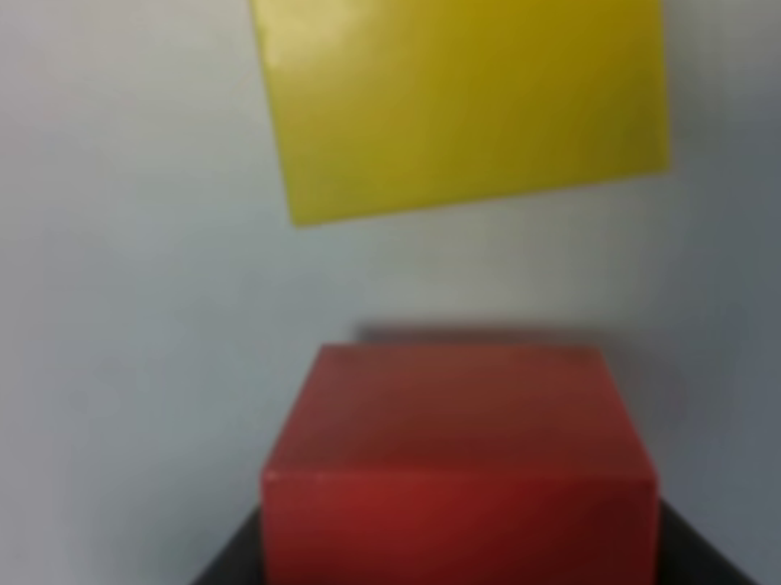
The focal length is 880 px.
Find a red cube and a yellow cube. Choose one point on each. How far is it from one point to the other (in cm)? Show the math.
Red cube: at (458, 490), depth ≈ 10.3 cm
Yellow cube: at (458, 86), depth ≈ 9.7 cm
Difference across the image ≈ 4.5 cm
Depth difference = 10.3 − 9.7 = 0.6 cm
Total distance = √(difference across the image² + depth difference²) = √(4.5² + 0.6²) = 4.5 cm
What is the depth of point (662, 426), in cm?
14.0
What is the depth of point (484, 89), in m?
0.10
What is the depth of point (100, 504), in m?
0.15
